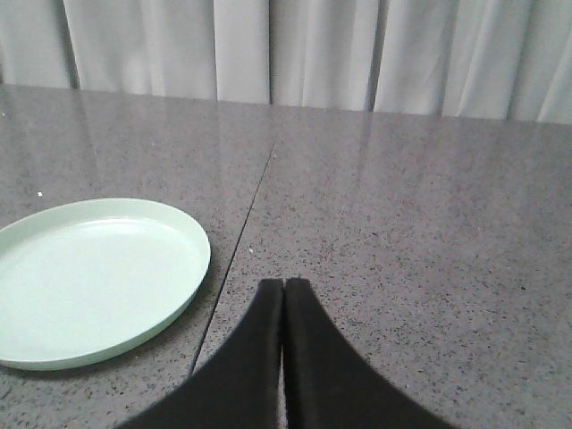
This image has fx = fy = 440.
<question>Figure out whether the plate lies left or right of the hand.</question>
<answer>Left.</answer>
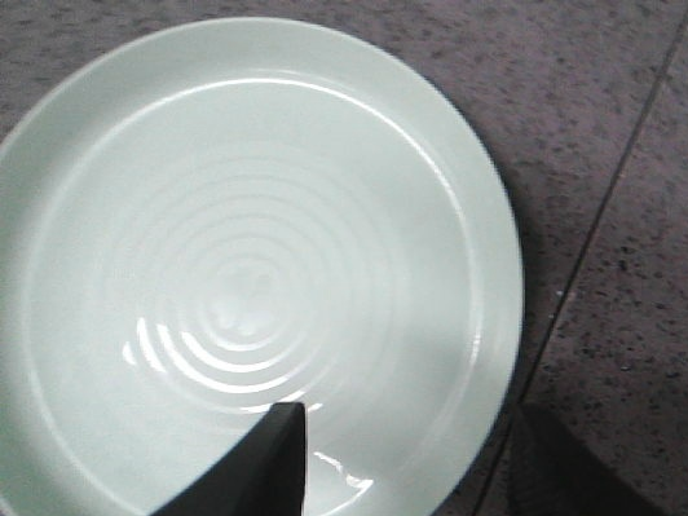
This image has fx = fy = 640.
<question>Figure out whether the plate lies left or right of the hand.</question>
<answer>Left.</answer>
